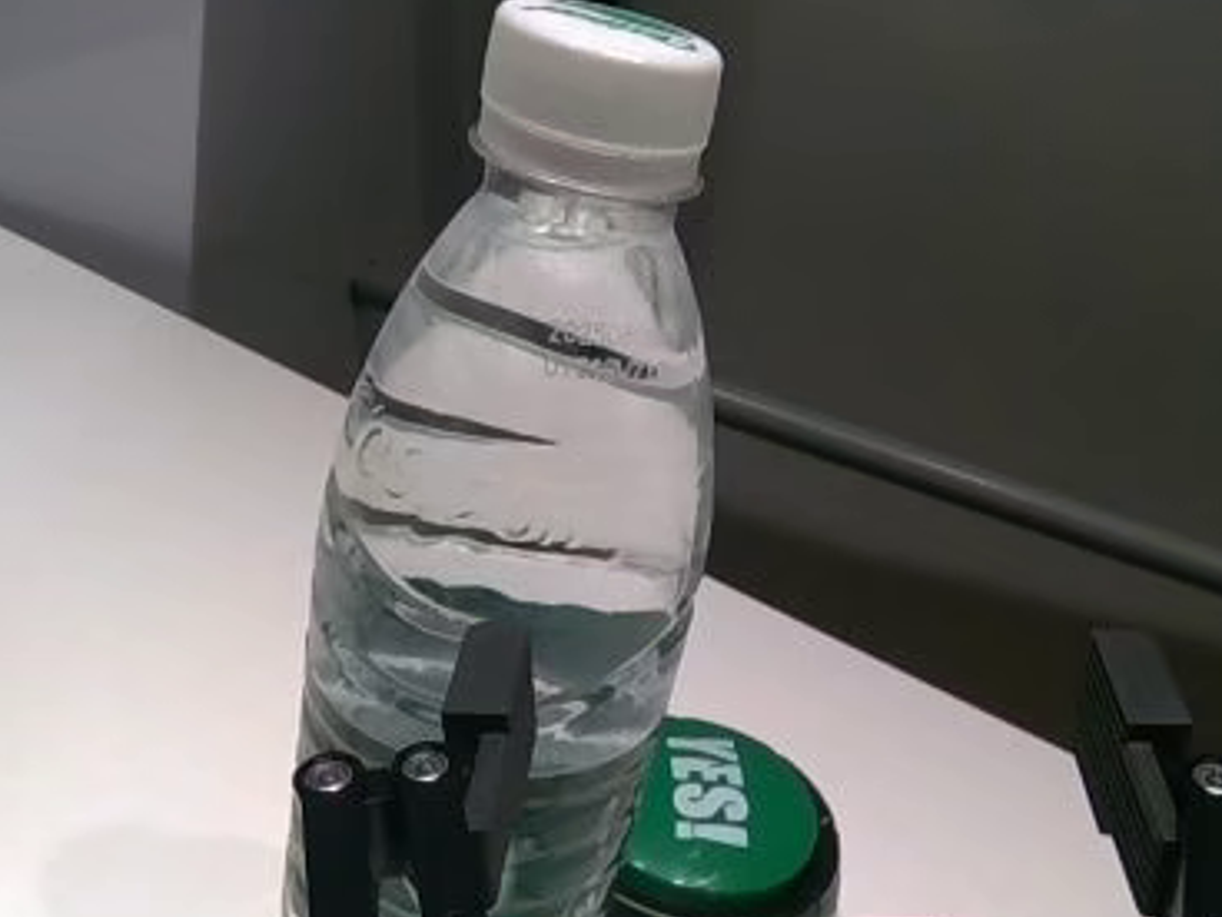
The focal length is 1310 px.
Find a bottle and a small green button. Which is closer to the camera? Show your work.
Bottle: pixel (526, 456), depth: about 17.2 cm
Small green button: pixel (725, 828), depth: about 32.6 cm
Compare the depths: 17.2 < 32.6
Answer: bottle
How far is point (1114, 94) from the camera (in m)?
0.815
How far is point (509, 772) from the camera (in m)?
0.156
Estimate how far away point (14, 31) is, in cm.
60.0
